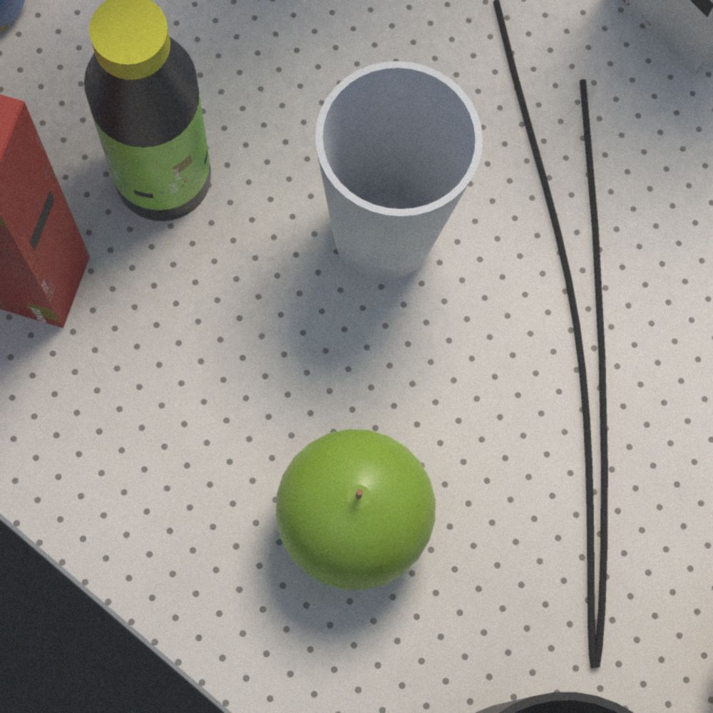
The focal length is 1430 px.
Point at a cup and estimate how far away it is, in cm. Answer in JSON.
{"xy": [394, 163], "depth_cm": 66.6}
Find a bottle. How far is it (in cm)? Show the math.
Location: (147, 110)
Edges: (92, 117), (199, 100)
Size in the image = sqrt((199 - 92)^2 + (117 - 100)^2) = 108 px
Actual size ≈ 4.5 cm
Depth = focal length * actual size / size in the image = 1430 * 4.5 / 108 = 59.6 cm
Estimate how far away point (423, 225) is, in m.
0.594
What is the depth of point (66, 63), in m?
0.707
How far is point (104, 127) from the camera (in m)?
0.598
